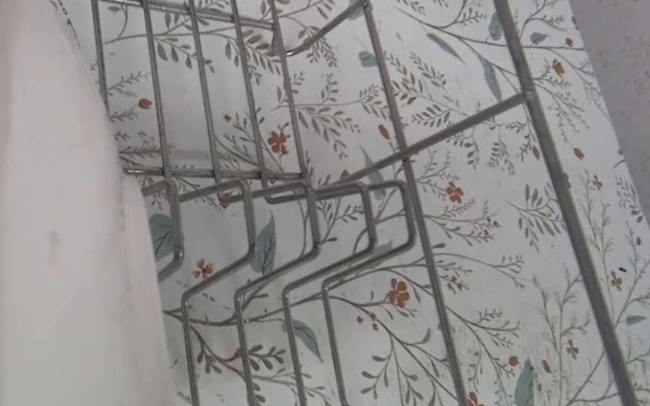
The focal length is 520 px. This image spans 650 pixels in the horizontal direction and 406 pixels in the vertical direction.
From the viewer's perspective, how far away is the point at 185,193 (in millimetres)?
246

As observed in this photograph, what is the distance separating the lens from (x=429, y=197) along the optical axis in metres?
0.365

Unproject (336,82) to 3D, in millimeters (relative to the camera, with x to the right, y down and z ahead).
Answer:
(3, -70, 342)

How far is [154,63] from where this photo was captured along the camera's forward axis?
25.1 cm

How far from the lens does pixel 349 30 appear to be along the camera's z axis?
14.40 inches

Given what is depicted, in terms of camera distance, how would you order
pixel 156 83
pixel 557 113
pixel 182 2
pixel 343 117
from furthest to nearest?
pixel 557 113
pixel 343 117
pixel 182 2
pixel 156 83

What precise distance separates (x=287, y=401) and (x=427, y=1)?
30.8 centimetres

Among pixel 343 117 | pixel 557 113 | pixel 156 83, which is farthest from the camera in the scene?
pixel 557 113

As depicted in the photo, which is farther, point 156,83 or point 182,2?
point 182,2

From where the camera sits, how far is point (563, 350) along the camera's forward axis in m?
0.404

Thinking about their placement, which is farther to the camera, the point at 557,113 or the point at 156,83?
the point at 557,113

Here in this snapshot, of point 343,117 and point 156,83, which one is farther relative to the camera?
point 343,117

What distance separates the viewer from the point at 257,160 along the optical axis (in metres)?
0.279

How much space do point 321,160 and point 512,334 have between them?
6.50 inches

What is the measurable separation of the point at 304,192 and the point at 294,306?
59 millimetres

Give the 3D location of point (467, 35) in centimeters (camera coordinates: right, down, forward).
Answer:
(10.1, -12.0, 45.3)

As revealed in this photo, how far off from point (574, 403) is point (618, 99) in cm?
32.4

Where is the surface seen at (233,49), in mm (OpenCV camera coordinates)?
(-53, -82, 294)

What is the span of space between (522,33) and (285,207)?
31.3 cm

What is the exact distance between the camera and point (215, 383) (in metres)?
0.229

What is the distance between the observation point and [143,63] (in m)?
0.251

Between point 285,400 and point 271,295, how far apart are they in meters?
0.047

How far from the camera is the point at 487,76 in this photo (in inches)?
17.78
